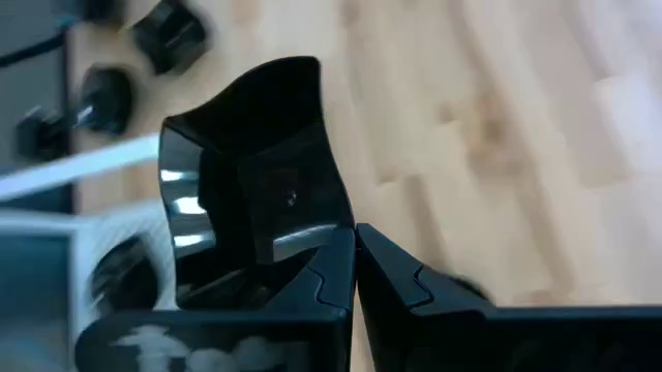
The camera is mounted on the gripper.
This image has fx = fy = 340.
The distance from the camera to the spot at pixel column 85, row 47 is 0.46 m.
Comparing the spot at pixel column 50, row 54 and the spot at pixel column 448, row 99, the more distant object is the spot at pixel column 50, row 54.
The spot at pixel column 132, row 224 is at a depth of 0.39 m.
From the viewpoint of this photo, the spot at pixel column 433, row 51 is 0.36 m away.
Looking at the spot at pixel column 475, row 123 and the spot at pixel column 316, row 196, the camera sits closer to the spot at pixel column 316, row 196.
The vector from the spot at pixel column 50, row 54 to the spot at pixel column 85, row 47 has a length of 0.06 m.
